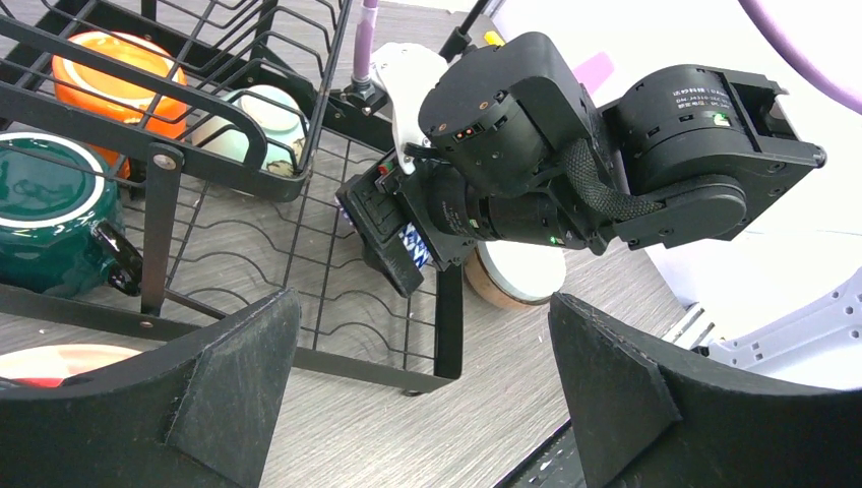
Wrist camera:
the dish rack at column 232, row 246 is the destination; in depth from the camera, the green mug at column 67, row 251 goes farther
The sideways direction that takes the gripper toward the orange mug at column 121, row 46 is left.
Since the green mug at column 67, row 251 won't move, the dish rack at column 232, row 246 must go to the left in the image to meet it.
